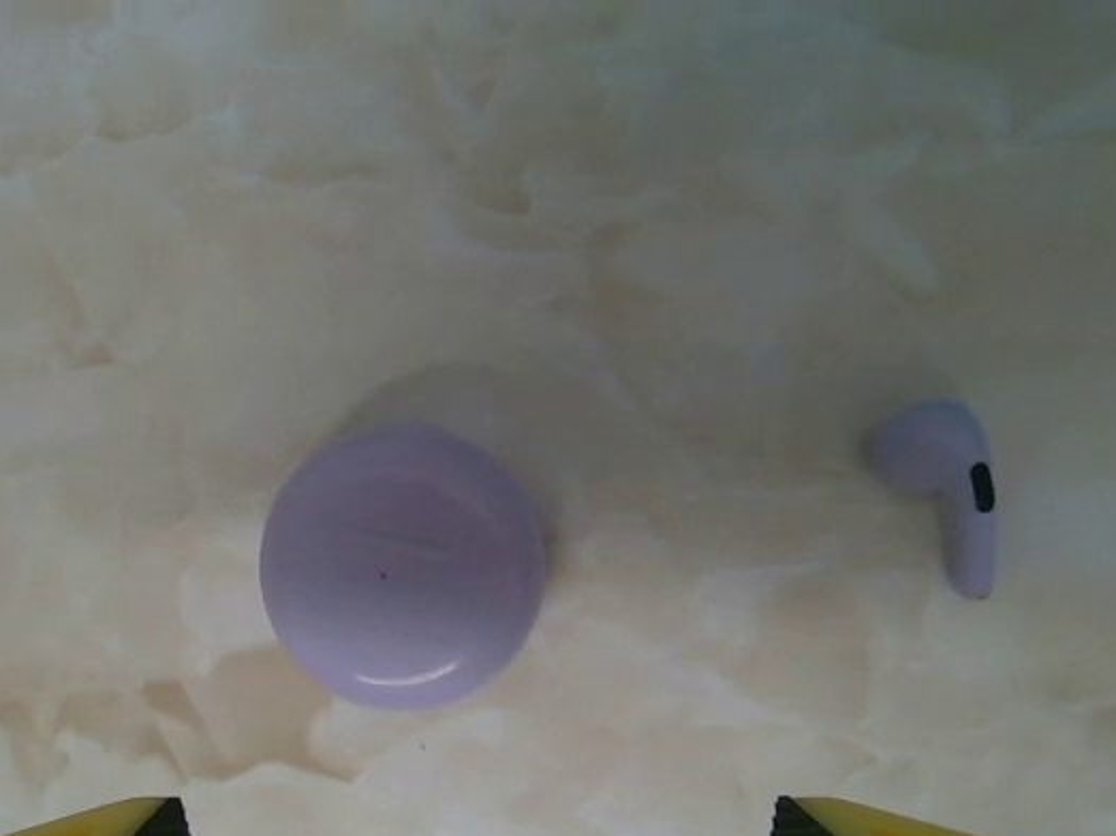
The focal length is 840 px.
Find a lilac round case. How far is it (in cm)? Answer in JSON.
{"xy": [403, 565], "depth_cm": 13.6}
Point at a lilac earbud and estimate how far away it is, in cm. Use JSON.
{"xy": [931, 450], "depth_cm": 13.0}
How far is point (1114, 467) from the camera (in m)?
0.136
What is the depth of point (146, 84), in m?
0.162
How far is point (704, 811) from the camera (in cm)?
15.0
